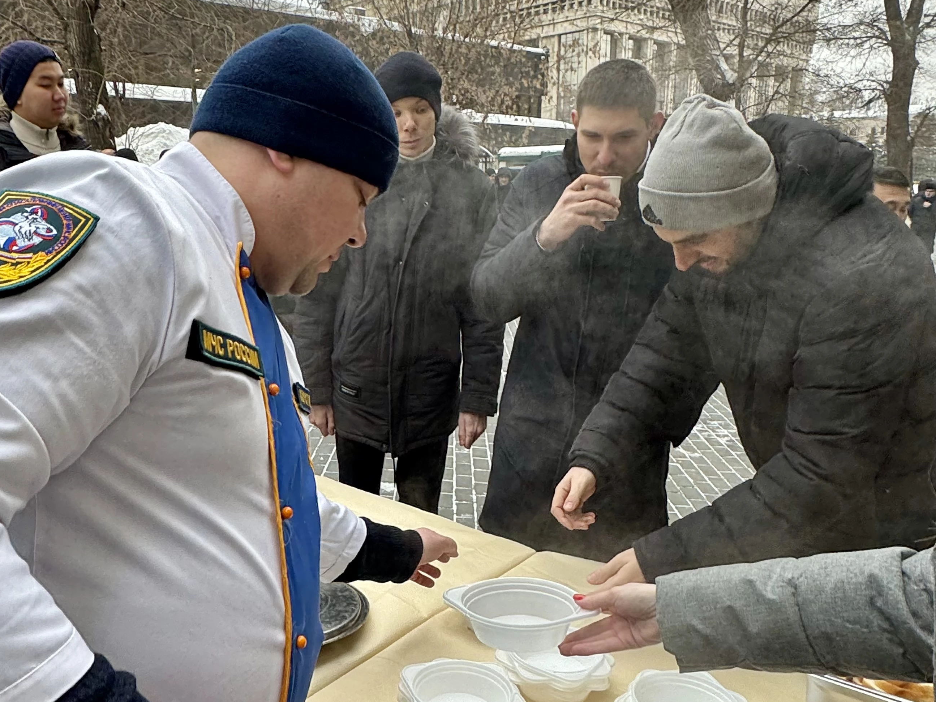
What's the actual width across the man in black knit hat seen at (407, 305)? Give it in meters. Roughly 0.49 m
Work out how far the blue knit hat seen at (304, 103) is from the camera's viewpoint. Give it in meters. Roughly 0.87 m
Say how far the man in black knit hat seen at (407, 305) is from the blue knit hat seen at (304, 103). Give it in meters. Roughly 1.44 m
